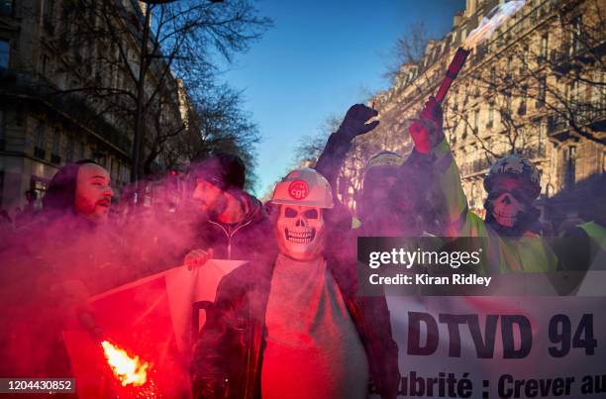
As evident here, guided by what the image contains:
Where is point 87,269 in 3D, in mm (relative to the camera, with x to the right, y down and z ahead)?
(-1049, 342, 2330)

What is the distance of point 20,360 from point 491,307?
2290 mm

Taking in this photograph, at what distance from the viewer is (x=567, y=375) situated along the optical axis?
8.06ft

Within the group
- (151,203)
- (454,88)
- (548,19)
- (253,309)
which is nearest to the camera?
(253,309)

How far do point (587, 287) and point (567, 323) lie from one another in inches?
8.8

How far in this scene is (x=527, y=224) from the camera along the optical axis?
116 inches

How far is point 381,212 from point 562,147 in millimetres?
22936

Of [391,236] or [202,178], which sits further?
[202,178]

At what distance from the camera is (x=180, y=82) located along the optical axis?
12.1m

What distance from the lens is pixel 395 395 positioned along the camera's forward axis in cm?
208

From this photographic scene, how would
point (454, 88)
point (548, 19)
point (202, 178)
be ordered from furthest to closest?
1. point (454, 88)
2. point (548, 19)
3. point (202, 178)

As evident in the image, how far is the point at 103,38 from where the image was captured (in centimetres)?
1116

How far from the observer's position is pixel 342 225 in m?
2.52

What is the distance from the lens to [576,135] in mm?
21172

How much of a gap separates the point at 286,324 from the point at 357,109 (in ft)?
5.52

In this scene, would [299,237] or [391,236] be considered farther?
[391,236]

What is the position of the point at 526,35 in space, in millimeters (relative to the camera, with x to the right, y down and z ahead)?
(6368, -4688, 13648)

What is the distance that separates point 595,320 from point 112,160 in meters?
29.7

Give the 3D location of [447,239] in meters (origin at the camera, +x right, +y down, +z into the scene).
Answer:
(0.74, 0.20, 2.47)

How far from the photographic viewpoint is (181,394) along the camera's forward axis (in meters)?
2.10

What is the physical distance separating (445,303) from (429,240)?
333mm

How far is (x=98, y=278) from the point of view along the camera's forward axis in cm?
230

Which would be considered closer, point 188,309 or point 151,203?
point 188,309
